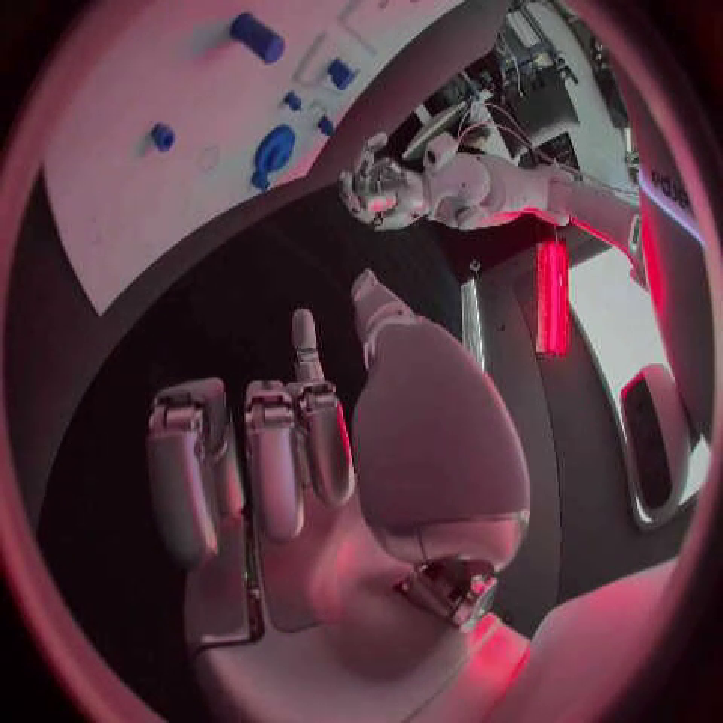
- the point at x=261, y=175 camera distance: 21 centimeters
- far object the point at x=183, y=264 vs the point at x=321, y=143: The point at x=321, y=143
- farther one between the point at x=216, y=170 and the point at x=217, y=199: The point at x=217, y=199
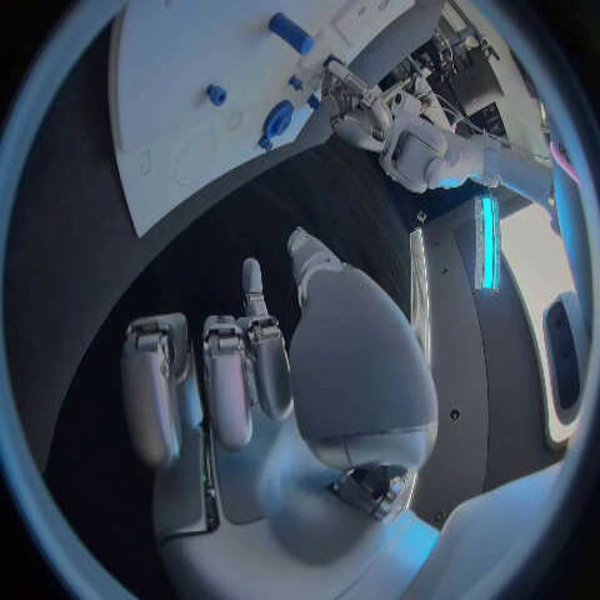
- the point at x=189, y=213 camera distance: 24 centimeters
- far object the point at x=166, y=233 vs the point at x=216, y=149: The point at x=166, y=233
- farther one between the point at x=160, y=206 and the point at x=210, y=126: The point at x=160, y=206
